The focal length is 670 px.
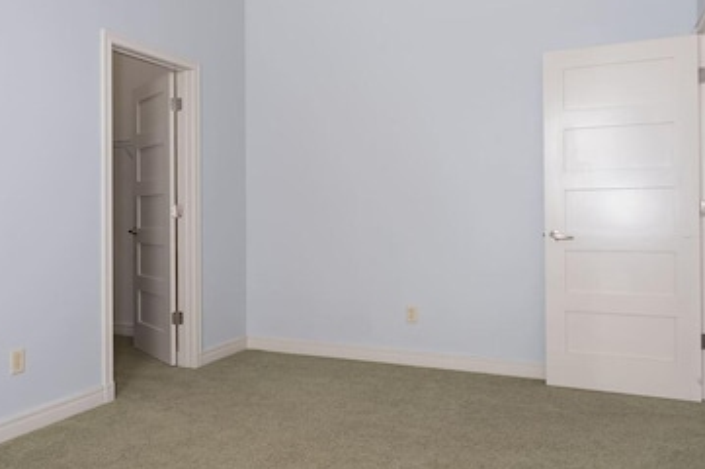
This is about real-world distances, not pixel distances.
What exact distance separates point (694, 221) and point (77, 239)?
3400 millimetres

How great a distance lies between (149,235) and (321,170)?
4.44ft

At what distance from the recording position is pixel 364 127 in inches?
188

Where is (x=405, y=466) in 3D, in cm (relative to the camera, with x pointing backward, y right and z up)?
(-289, 22, -98)

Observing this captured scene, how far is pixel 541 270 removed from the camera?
434 centimetres

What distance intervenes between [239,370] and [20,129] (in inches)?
84.1

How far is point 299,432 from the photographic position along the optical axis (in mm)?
3306

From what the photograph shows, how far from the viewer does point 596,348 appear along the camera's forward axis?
13.3 feet

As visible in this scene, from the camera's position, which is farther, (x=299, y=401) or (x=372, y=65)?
(x=372, y=65)

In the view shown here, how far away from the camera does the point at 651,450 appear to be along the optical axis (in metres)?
3.11

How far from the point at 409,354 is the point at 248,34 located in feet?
8.89

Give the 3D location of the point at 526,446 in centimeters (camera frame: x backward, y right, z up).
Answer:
(-314, 78, -96)

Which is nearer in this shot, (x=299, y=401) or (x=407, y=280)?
(x=299, y=401)

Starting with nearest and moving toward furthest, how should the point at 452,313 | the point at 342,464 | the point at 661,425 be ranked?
the point at 342,464, the point at 661,425, the point at 452,313

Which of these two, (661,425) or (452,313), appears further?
(452,313)

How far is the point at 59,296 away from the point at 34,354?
1.05 feet

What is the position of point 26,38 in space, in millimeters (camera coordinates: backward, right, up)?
(-3198, -1627, 978)

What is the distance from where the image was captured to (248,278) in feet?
17.0

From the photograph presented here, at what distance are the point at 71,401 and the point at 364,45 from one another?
3.02 metres

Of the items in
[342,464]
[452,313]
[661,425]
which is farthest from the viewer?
[452,313]

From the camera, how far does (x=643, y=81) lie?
390 cm

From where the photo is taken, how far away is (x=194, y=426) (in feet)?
11.0

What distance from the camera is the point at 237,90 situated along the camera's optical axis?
5.04m
